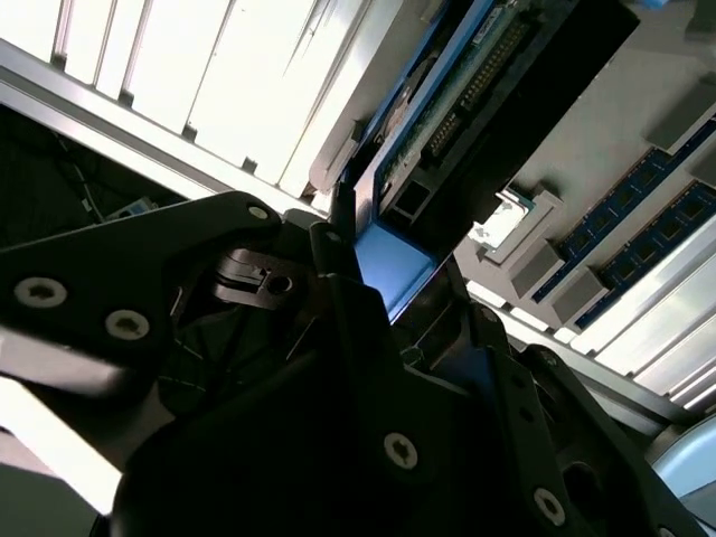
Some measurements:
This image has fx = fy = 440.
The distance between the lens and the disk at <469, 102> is 4.2 in.
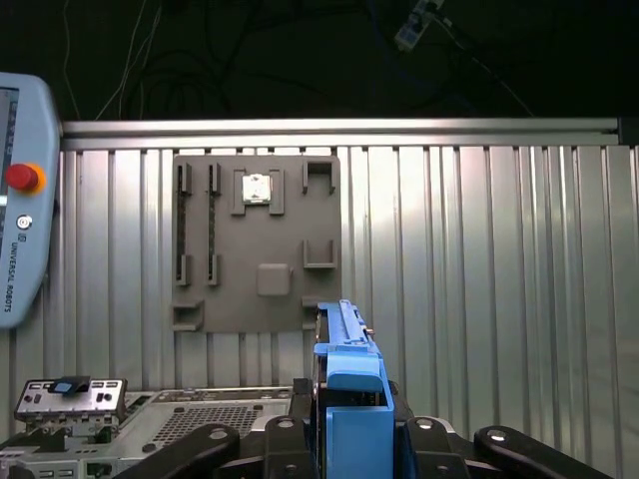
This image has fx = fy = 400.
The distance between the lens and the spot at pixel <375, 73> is 53.9 in.
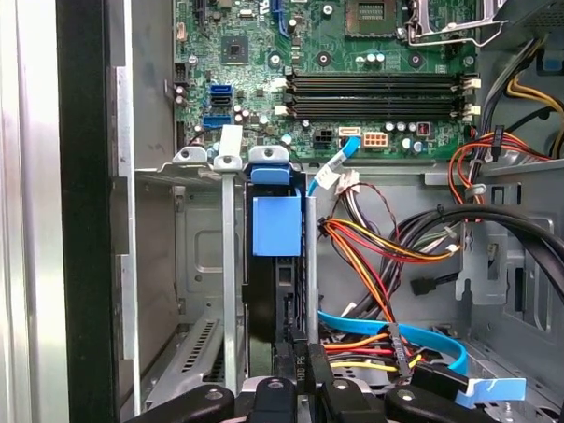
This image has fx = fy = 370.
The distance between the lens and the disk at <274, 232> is 6.4 in.
